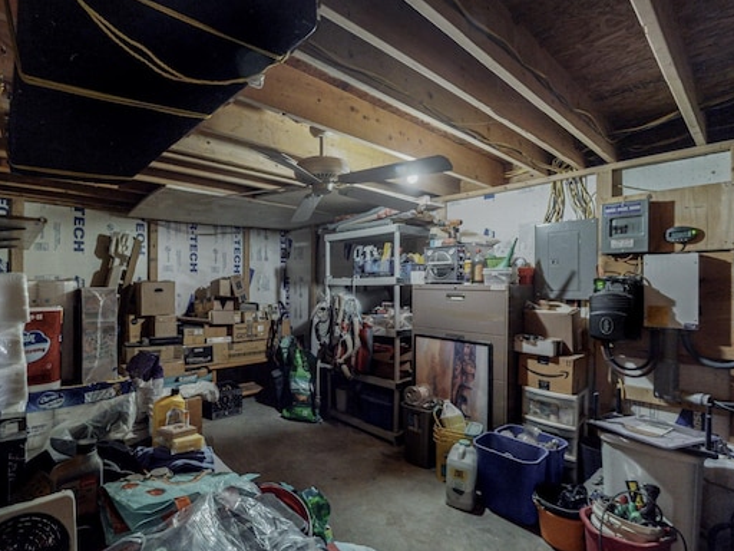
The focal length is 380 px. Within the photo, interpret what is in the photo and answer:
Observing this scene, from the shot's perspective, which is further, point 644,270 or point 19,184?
point 19,184

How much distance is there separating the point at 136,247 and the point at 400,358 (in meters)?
3.30

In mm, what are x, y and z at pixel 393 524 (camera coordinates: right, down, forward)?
(154, 1538, 2348)

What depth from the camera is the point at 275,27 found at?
0.81 metres

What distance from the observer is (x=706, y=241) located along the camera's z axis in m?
2.49

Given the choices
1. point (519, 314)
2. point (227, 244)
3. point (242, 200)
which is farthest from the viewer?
point (227, 244)

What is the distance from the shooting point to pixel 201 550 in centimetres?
89

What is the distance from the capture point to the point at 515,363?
9.91 feet

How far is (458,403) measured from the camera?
3.21 m

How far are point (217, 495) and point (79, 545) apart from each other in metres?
0.47

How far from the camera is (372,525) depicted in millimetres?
2316

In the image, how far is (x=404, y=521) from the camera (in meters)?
2.39

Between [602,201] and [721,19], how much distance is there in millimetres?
1325

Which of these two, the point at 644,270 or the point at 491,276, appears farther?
the point at 491,276

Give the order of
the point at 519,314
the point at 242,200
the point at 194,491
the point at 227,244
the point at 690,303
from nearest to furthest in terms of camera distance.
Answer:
the point at 194,491, the point at 690,303, the point at 519,314, the point at 242,200, the point at 227,244

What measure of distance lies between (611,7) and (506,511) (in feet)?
8.82

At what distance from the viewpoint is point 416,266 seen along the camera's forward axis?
3.78m

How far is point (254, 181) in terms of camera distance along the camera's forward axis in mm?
3215

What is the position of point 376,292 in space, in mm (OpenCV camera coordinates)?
(93, 208, 4702)

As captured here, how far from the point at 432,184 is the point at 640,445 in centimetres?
251

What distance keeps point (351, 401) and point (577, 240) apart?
8.51 ft

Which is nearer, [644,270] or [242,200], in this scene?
[644,270]

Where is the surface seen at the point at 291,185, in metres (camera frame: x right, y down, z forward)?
(-0.63, -0.73, 3.10)
